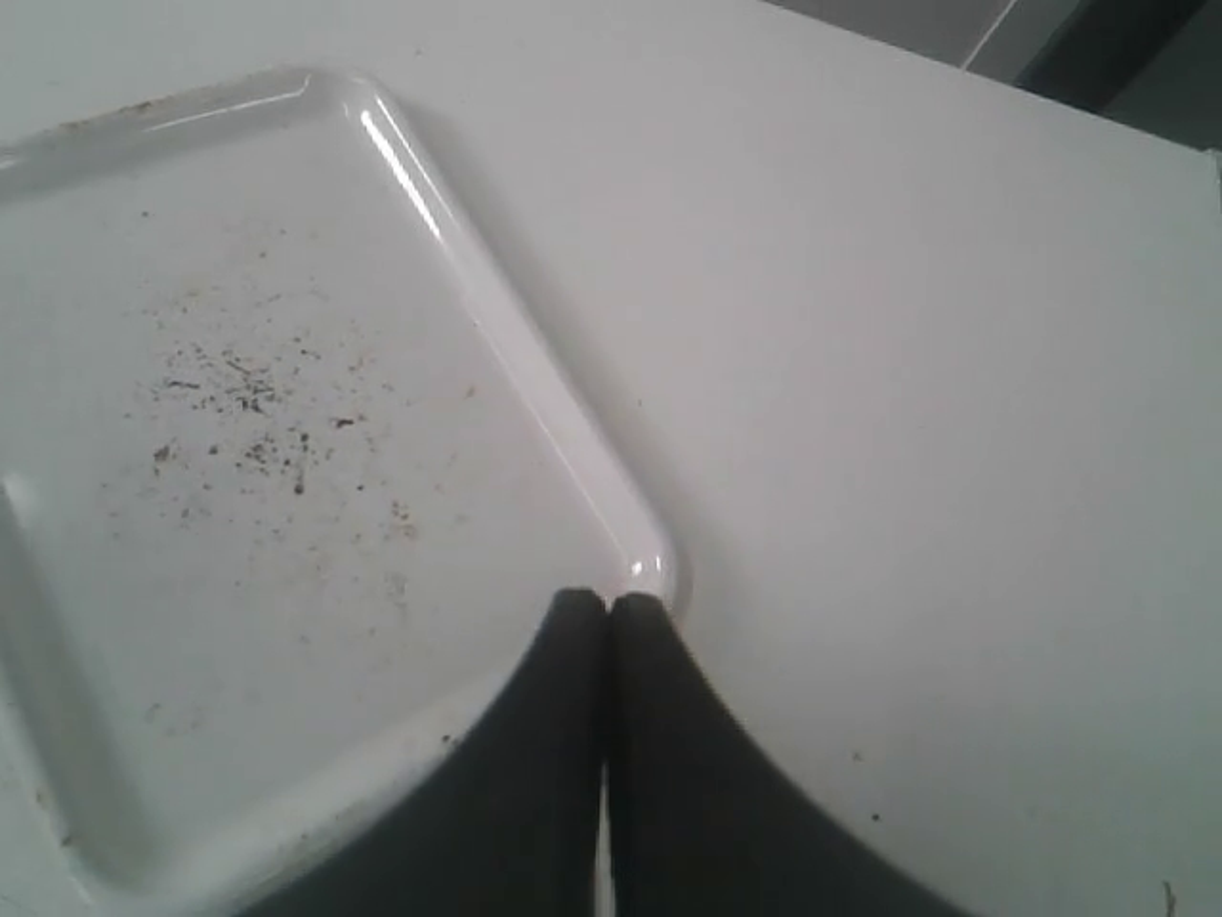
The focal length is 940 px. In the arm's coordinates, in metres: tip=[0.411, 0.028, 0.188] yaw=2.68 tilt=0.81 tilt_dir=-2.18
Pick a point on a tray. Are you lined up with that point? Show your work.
Tray: pixel (476, 325)
Spot straight below the gripper: (499, 782)
Error right in the picture: about -0.018 m
Error up in the picture: about 0.157 m
Picture right, in the arm's axes = (cos(yaw), sin(yaw)) = (cos(2.68), sin(2.68)) = (-0.895, 0.445)
Picture up, in the arm's axes = (-sin(yaw), cos(yaw)) = (-0.445, -0.895)
Move = error right * picture right + error up * picture up = -0.018 * (-0.895, 0.445) + 0.157 * (-0.445, -0.895) = (-0.054, -0.149) m
New position = tip + move = (0.411, 0.028) + (-0.054, -0.149) = (0.357, -0.121) m
Distance to move = sqrt((-0.054)^2 + (-0.149)^2) = 0.158 m
Lined up (within 0.02 m)? 0.158 >= 0.02, so no
